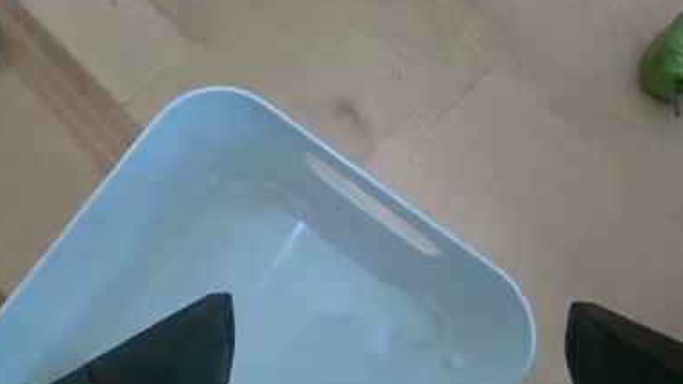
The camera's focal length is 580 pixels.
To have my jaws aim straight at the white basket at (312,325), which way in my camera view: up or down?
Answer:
down
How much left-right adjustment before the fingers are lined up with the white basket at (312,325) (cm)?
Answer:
3 left
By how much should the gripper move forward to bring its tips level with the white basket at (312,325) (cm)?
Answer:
12
